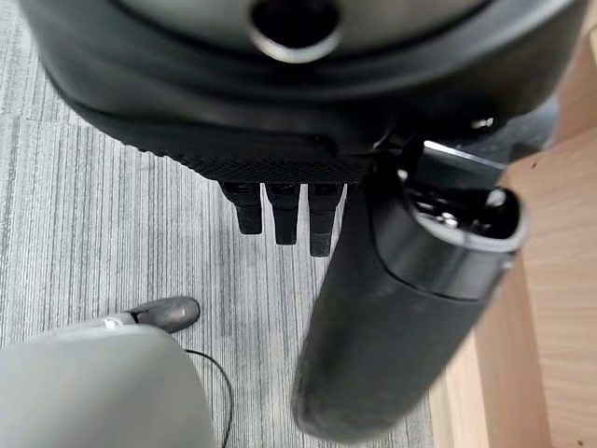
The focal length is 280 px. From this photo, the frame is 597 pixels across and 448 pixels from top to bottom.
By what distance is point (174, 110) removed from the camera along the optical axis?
0.054m

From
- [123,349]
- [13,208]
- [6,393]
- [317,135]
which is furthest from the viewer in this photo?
[13,208]

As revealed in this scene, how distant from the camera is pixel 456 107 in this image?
0.050 m

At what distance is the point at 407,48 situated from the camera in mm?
44

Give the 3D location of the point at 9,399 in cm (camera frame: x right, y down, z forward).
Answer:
(-13.2, 7.2, 12.0)

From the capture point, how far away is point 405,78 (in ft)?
0.153

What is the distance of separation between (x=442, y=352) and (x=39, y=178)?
695 mm

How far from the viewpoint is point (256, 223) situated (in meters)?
0.168

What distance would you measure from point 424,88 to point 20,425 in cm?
18.1

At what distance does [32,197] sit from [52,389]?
0.547 meters

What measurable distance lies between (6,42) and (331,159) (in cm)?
82.9

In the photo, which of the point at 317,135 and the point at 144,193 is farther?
the point at 144,193

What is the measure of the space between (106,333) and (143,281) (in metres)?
0.411

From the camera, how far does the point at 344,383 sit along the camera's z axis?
7.9cm

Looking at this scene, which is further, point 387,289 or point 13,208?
point 13,208

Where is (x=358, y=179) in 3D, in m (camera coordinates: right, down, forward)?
(0.012, -0.014, 0.075)

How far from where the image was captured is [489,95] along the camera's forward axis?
4.8cm

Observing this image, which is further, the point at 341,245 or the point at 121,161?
the point at 121,161

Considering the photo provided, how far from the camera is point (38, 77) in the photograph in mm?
535

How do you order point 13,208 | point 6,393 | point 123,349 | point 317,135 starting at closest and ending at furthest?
1. point 317,135
2. point 6,393
3. point 123,349
4. point 13,208

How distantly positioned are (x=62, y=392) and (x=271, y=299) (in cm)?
48.3

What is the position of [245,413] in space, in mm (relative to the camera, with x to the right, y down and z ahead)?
(-128, 350, 553)

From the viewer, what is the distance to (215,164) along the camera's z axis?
0.075 metres
